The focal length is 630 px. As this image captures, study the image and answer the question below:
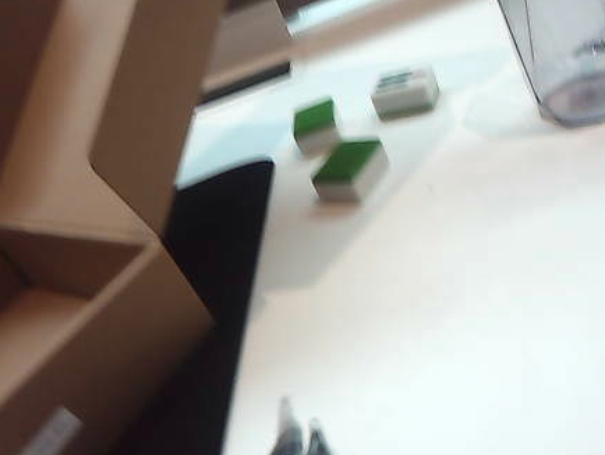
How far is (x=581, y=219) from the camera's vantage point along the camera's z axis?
0.299m

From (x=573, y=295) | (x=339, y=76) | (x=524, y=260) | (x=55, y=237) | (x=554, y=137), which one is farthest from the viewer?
(x=339, y=76)

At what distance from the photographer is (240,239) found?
1.363 feet

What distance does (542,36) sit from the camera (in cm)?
32.8

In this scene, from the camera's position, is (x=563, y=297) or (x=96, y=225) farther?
(x=96, y=225)

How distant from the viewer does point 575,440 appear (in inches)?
8.57

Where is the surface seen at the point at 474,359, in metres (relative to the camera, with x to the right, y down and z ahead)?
(0.072, 0.055, 0.263)

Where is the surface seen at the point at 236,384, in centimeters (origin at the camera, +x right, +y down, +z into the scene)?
(-3.1, 7.5, 31.3)

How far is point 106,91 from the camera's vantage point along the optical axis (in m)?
0.285

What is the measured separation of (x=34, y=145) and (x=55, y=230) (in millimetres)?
84

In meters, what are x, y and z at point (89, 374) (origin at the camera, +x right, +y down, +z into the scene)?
(-0.092, 0.064, 0.293)

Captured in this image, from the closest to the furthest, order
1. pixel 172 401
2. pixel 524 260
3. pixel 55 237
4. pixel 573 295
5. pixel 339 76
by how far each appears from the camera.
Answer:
pixel 573 295 < pixel 524 260 < pixel 172 401 < pixel 55 237 < pixel 339 76

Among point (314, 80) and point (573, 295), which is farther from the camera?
point (314, 80)

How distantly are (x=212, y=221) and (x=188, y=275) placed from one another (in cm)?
5.6

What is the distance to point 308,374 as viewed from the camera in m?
0.297

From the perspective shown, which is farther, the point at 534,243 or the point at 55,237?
the point at 55,237

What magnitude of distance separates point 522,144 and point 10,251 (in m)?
0.342

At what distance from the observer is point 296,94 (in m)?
0.575

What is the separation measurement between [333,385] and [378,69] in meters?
0.338

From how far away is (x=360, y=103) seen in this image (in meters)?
0.506

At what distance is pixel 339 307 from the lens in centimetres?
32.5

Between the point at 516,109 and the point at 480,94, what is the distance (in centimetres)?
4.3

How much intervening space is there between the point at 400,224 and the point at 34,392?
0.645ft
